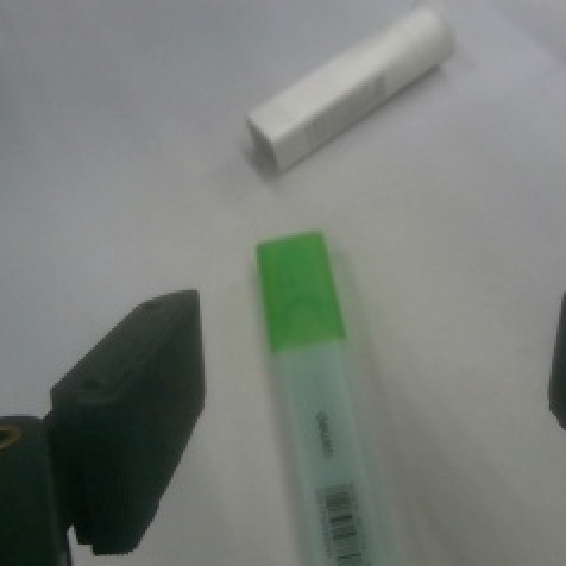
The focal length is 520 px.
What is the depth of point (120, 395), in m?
0.07
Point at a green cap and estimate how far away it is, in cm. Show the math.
Location: (293, 260)
Endpoints: (264, 296), (334, 284)
Span in the image = sqrt((334 - 264)**2 + (296 - 284)**2) = 71 px
Physical span ~ 2.3 cm
Distance from the camera = focal length * physical span / span in the image = 520 * 2.3 / 71 = 16.8 cm
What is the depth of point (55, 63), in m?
0.24
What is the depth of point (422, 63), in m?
0.21
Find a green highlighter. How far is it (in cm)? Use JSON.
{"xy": [350, 538], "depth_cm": 13.3}
